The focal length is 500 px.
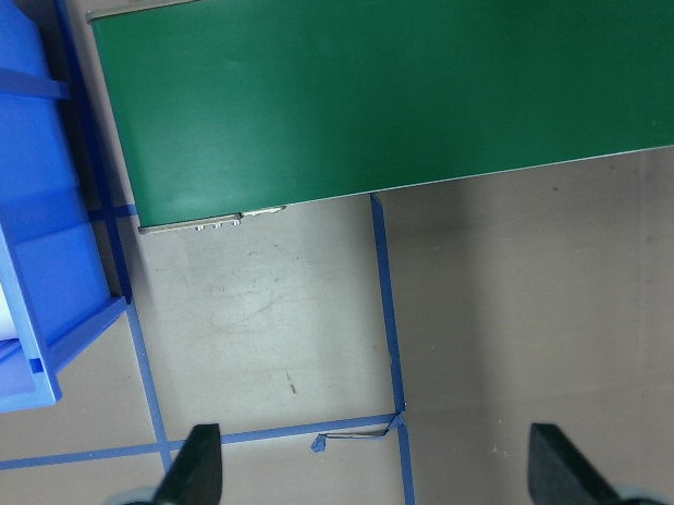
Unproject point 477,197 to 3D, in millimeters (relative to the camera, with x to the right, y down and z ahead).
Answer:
(126, -49, 452)

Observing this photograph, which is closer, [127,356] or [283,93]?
[283,93]

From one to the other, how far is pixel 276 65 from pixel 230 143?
0.212ft

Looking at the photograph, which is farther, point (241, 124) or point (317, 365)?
point (317, 365)

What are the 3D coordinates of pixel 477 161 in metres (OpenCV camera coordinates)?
(0.105, -0.068, 0.376)

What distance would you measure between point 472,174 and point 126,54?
0.265 metres

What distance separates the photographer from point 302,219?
1.496 feet

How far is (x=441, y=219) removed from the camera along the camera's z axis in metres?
0.456

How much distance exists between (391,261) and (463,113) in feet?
0.500

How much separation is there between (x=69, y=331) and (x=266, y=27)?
0.885 feet

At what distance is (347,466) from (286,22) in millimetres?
413

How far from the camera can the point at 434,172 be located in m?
0.378

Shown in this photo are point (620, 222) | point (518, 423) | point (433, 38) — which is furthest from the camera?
point (518, 423)

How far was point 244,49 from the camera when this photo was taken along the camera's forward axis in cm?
36.0

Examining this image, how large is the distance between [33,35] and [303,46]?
8.95 inches

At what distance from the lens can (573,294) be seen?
47.2 centimetres

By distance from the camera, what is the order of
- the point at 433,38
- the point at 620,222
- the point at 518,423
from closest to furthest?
the point at 433,38
the point at 620,222
the point at 518,423

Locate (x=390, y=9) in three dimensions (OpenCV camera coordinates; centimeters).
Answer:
(3.7, -17.1, 35.4)

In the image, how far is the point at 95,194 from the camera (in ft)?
1.477

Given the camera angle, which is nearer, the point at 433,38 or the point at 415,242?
the point at 433,38

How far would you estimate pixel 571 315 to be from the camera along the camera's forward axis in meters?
0.477

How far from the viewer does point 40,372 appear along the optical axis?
1.109 ft

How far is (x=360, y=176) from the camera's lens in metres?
0.378
